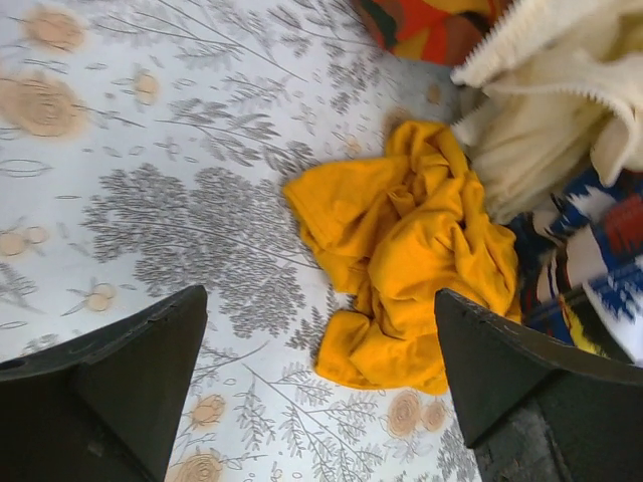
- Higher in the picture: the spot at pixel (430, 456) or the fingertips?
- the fingertips
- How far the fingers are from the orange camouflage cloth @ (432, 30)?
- 7.8 inches
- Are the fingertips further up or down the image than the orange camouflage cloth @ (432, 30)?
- down
